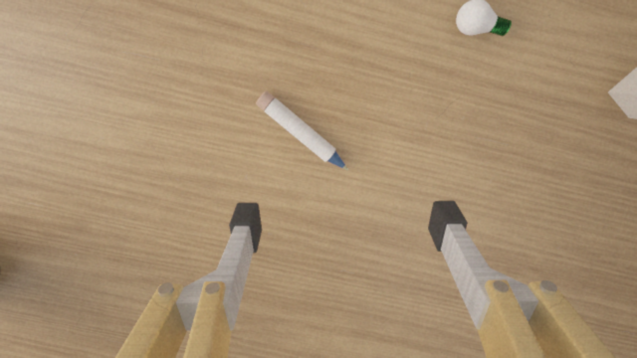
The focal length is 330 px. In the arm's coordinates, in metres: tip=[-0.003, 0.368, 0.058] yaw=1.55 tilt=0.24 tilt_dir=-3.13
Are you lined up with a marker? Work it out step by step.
Marker: pixel (300, 129)
Where the gripper would land: (335, 148)
Error right in the image: about -0.029 m
Error up in the image: about 0.018 m
Image right, in the arm's axes = (cos(yaw), sin(yaw)) = (cos(1.55), sin(1.55)) = (0.021, 1.000)
Image up, in the arm's axes = (-sin(yaw), cos(yaw)) = (-1.000, 0.021)
Move = error right * image right + error up * image up = -0.029 * (0.021, 1.000) + 0.018 * (-1.000, 0.021) = (-0.019, -0.029) m
New position = tip + move = (-0.003, 0.368) + (-0.019, -0.029) = (-0.022, 0.339) m
Distance to move = sqrt((-0.019)^2 + (-0.029)^2) = 0.035 m
Lined up (within 0.02 m)? 0.035 >= 0.02, so no
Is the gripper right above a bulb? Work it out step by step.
Bulb: pixel (481, 19)
Where the gripper would land: (335, 148)
Error right in the image: about 0.102 m
Error up in the image: about 0.097 m
Image right, in the arm's axes = (cos(yaw), sin(yaw)) = (cos(1.55), sin(1.55)) = (0.021, 1.000)
Image up, in the arm's axes = (-sin(yaw), cos(yaw)) = (-1.000, 0.021)
Move = error right * image right + error up * image up = 0.102 * (0.021, 1.000) + 0.097 * (-1.000, 0.021) = (-0.095, 0.104) m
New position = tip + move = (-0.003, 0.368) + (-0.095, 0.104) = (-0.098, 0.472) m
Distance to move = sqrt((-0.095)^2 + 0.104^2) = 0.141 m
Lined up (within 0.02 m)? 0.141 >= 0.02, so no
